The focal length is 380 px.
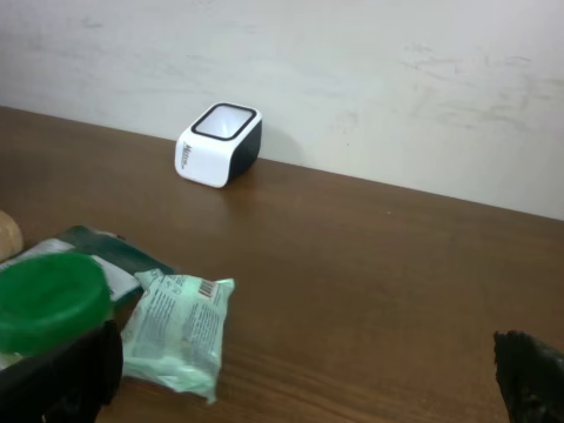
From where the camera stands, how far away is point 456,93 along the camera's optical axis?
0.522m

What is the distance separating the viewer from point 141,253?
1.291 ft

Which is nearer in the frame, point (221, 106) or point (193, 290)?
point (193, 290)

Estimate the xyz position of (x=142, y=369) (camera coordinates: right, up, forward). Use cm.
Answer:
(-8.4, -9.5, 23.3)

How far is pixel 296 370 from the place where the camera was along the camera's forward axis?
0.954 ft

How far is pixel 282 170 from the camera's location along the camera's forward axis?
0.617m

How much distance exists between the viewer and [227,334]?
31.6 cm

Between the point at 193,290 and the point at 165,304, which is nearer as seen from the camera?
the point at 165,304

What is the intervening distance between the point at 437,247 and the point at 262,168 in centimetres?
29.7

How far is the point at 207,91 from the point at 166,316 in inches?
17.87

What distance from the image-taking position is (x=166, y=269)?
14.90 inches

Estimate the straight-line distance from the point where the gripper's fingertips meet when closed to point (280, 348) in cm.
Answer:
22.6

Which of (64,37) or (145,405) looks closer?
(145,405)

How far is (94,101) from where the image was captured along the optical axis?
710 millimetres

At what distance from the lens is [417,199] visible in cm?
57.3

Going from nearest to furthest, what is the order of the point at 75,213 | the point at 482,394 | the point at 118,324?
the point at 482,394 → the point at 118,324 → the point at 75,213

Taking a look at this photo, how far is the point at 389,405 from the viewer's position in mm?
270

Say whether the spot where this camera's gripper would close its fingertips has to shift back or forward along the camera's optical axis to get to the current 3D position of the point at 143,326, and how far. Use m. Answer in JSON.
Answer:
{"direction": "forward", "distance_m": 0.164}

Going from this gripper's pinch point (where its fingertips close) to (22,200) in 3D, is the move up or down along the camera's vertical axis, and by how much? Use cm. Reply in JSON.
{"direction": "up", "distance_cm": 4.8}

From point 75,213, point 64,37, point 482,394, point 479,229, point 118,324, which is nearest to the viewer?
point 482,394

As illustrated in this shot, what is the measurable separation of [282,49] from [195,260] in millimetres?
350

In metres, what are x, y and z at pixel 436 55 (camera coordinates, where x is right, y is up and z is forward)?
(0.212, 0.213, 0.509)

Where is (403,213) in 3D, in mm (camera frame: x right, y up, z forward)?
(171, -2, 528)

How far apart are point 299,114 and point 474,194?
0.986 ft

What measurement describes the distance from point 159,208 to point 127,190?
0.066 m

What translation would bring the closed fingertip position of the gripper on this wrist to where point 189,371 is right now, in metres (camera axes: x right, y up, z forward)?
(-0.062, -0.066, 0.147)

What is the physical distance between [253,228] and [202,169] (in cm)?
13.6
